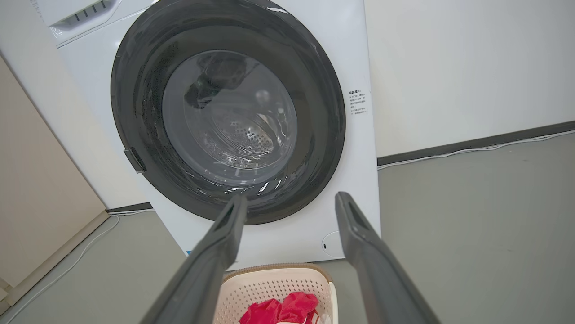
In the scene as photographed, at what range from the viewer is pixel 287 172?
0.547 m

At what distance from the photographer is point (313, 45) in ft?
1.284

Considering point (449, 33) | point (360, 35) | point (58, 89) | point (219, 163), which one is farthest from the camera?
point (58, 89)

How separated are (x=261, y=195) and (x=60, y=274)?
1270 millimetres

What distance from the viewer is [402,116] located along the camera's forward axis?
1.067 meters

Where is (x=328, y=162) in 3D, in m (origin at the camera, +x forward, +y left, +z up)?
(0.511, -0.093, 0.038)

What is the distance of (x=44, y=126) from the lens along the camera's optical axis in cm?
124.1

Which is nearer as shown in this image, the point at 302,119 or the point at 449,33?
the point at 302,119

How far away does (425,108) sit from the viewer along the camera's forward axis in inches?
40.98

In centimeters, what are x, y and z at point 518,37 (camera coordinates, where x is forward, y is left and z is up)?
(86.6, -96.4, 59.0)

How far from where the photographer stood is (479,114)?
40.78 inches

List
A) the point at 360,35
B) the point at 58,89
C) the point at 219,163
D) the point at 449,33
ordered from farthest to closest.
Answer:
the point at 58,89 → the point at 449,33 → the point at 219,163 → the point at 360,35

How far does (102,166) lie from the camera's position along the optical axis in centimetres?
138.9

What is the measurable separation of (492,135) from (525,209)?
588 millimetres

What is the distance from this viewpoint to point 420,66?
94.7 cm

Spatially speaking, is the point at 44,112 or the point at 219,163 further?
the point at 44,112

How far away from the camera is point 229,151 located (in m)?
0.575

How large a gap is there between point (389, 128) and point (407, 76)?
243 millimetres

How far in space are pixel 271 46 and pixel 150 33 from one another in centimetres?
22.6

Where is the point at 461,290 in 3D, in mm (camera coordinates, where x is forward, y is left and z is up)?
(520, -420, -268)

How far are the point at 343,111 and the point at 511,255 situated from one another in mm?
589

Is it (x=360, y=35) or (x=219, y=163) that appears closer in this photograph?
(x=360, y=35)

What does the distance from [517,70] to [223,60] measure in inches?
49.78
